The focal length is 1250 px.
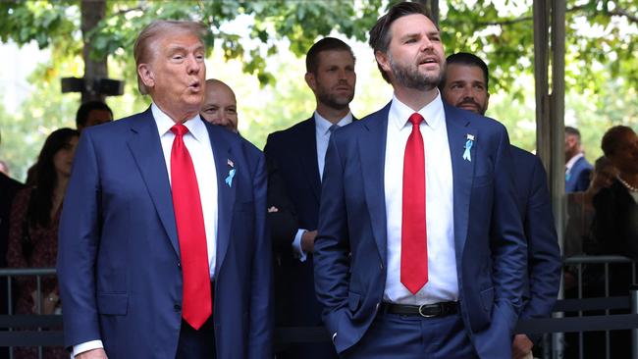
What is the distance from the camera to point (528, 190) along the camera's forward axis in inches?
205

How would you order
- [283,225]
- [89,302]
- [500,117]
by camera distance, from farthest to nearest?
[500,117] → [283,225] → [89,302]

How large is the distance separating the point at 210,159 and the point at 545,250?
147cm

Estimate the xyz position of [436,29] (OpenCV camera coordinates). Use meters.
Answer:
(0.43, -0.55, 4.62)

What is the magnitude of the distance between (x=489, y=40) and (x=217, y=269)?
984 cm

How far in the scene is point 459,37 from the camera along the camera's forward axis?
13.5 meters

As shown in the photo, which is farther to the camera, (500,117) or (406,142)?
(500,117)

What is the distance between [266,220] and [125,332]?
691 millimetres

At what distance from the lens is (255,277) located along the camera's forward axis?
467 cm

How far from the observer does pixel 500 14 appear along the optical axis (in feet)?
36.7

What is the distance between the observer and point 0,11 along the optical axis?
671 inches

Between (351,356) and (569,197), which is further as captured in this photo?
(569,197)

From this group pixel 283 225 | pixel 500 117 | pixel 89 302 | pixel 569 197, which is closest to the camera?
pixel 89 302

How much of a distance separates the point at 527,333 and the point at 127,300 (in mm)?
1652

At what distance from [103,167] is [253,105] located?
3473cm

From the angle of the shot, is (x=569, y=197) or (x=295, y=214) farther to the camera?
(x=569, y=197)

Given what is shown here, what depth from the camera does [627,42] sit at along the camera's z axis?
1061cm

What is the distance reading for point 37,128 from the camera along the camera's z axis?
145 ft

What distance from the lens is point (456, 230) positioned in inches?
172

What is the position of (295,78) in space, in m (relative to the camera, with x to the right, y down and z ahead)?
(-0.71, -3.11, 38.72)

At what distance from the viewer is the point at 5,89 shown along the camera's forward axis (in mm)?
51906

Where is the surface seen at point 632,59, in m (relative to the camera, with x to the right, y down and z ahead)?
(2.83, -1.09, 11.30)

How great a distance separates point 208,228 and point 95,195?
419mm
